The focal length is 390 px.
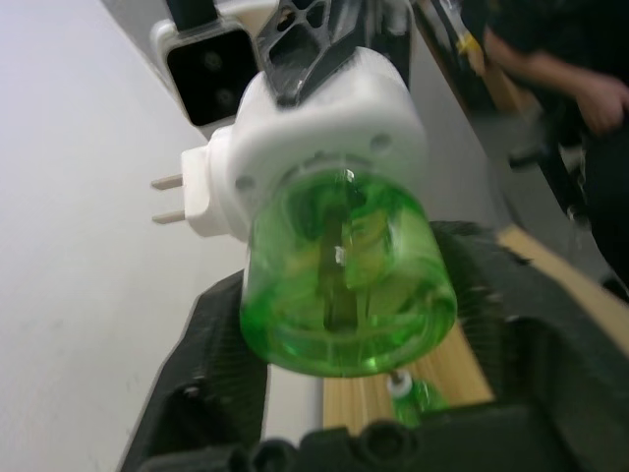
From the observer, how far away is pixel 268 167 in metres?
0.098

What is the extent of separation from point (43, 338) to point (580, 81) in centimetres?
111.7

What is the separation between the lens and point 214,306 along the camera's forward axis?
8.5 cm

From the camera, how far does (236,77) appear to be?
17.2cm

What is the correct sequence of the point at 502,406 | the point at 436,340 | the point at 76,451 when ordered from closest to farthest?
the point at 502,406, the point at 436,340, the point at 76,451

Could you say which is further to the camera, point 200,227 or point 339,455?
point 200,227

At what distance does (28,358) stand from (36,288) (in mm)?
59

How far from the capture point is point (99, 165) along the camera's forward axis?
17.83 inches

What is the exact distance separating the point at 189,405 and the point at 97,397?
293 millimetres

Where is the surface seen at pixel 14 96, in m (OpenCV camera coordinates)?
(-0.301, -0.143, 0.382)

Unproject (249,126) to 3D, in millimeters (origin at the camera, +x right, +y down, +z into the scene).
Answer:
(-16, -28, 96)

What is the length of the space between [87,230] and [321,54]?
0.378m

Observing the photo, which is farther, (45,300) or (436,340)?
(45,300)

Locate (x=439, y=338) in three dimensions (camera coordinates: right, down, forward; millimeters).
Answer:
(26, 21, 81)

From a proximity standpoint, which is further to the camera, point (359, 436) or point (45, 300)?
point (45, 300)

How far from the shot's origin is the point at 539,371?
0.071 m

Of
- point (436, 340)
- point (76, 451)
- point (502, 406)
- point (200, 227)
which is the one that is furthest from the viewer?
point (76, 451)

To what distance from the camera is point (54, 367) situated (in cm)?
28.2

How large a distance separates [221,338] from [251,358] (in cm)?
1.0

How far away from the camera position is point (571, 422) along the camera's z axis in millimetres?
64

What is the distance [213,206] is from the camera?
0.113 m

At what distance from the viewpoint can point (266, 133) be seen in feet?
0.306

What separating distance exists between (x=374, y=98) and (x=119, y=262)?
393 millimetres
